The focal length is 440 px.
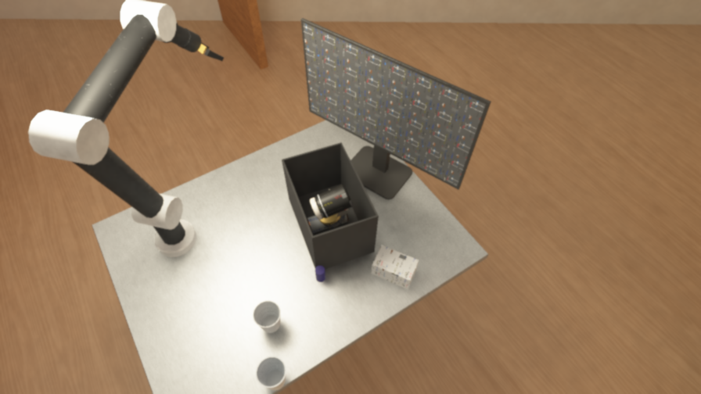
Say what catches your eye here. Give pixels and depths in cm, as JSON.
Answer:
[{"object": "cup", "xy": [267, 316], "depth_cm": 131.4}, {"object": "monitor", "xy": [390, 111], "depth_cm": 134.8}, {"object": "jar", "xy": [331, 202], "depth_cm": 129.3}]

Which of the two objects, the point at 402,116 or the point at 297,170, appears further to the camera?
the point at 297,170

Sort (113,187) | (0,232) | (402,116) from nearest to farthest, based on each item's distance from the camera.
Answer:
(113,187) → (402,116) → (0,232)

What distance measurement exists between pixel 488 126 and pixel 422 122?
152.8cm

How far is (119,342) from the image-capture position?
1925mm

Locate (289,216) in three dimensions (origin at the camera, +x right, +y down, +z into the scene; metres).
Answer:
(-0.210, 0.068, 1.517)

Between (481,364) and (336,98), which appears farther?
(481,364)

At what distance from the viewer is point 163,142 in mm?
2581

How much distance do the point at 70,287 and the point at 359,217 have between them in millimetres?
1506

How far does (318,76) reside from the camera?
56.58 inches

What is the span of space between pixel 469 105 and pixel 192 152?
1.844 meters

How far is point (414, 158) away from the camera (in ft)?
4.718

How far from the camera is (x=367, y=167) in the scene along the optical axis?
1.629m

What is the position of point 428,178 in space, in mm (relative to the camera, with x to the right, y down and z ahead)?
(431, -102, 2448)

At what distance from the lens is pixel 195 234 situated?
146.1cm

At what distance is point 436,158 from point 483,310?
0.971 metres

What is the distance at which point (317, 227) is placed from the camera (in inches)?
56.84

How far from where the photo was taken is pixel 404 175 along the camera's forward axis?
5.283 ft
